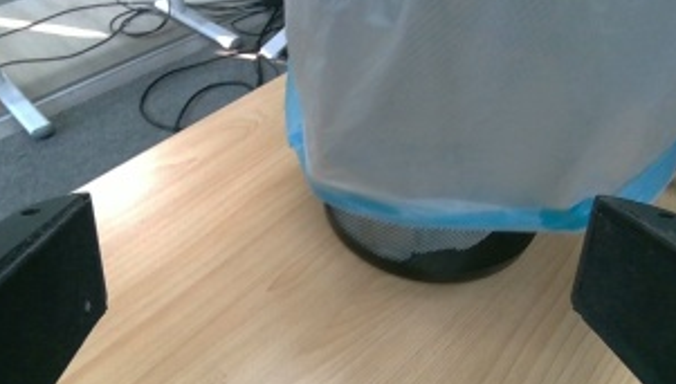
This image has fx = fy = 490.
What depth does the camera see the bin located at (506, 72) at? Round it. Use a full sentence.
Answer:
From where the picture was taken, the bin located at (506, 72) is about 9 in away.
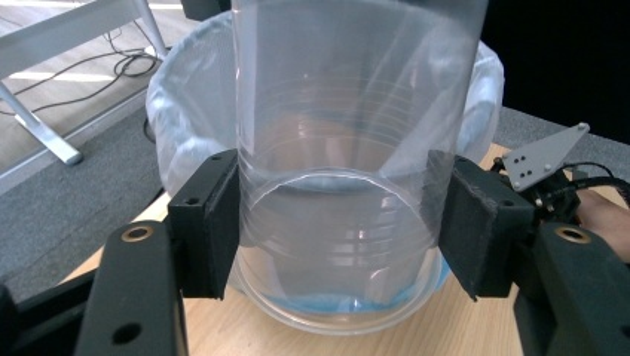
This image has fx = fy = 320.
What depth does the camera see the spot at (46, 89) at? Round it. Use a full sentence.
Answer:
From where the picture was taken, the spot at (46, 89) is about 69 in away.
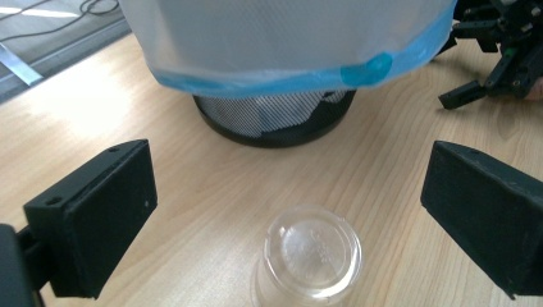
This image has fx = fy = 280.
What depth does the camera see the spot at (369, 227) at? Round it. Use a full sentence.
Answer:
From where the picture was taken, the spot at (369, 227) is about 10 in away.
